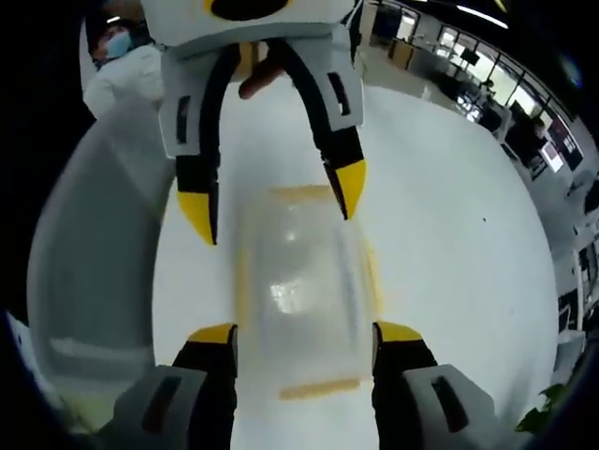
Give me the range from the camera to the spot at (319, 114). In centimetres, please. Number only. 10.3
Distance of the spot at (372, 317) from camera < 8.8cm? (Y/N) N
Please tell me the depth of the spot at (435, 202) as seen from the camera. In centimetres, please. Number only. 28.9
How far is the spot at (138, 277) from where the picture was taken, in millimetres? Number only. 213
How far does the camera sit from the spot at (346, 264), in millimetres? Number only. 234
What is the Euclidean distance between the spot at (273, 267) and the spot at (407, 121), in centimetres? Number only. 47.8
